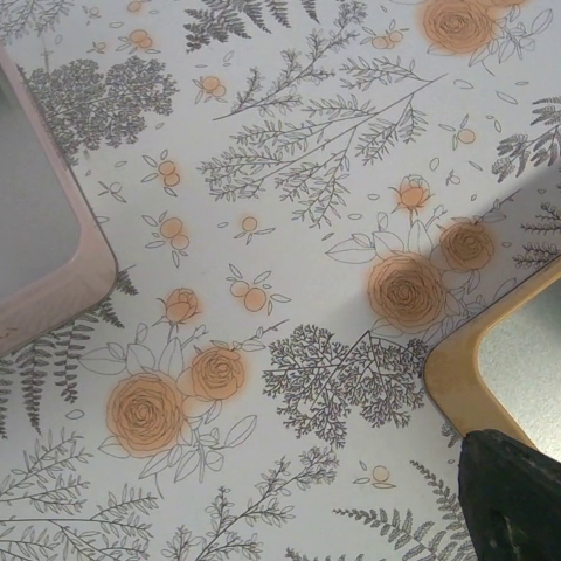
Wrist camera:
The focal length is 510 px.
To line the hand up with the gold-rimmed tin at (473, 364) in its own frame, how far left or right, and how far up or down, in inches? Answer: right: 3.8 in / down: 1.5 in
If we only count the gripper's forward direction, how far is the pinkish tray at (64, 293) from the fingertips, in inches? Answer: 5.6 in
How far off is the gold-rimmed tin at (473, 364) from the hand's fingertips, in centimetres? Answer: 13.8 cm
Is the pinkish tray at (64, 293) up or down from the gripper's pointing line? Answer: down
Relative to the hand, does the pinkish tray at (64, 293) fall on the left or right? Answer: left
